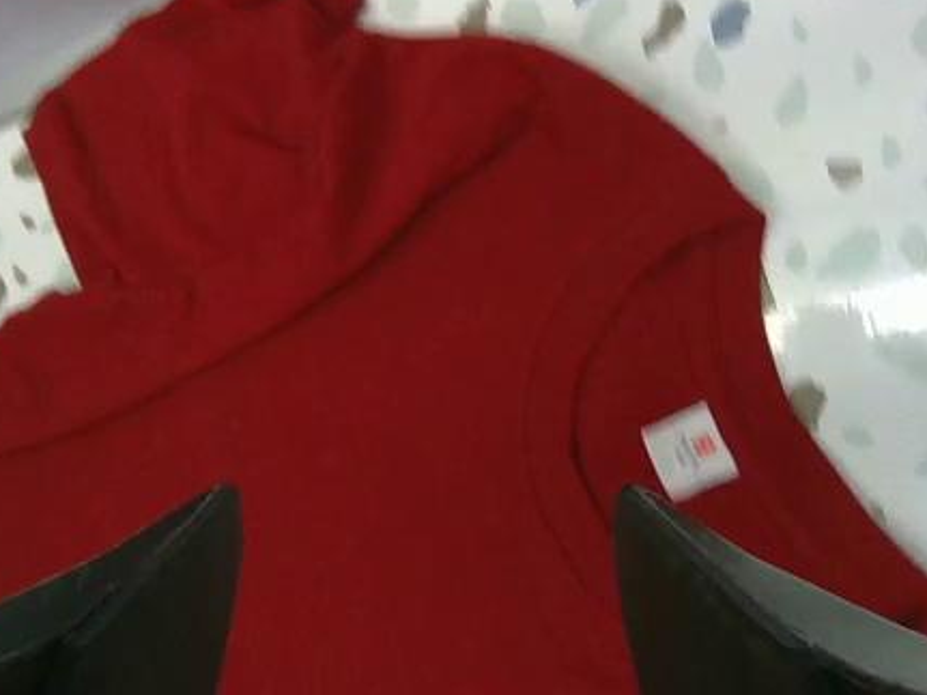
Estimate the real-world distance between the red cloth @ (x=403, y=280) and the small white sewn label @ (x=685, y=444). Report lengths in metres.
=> They're about 0.128 m apart.
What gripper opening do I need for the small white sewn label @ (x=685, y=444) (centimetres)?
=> Best guess: 2.6 cm.
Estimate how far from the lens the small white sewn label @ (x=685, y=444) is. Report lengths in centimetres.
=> Somewhere near 30.5 cm.
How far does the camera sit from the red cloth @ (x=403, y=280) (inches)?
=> It's about 13.6 in away.
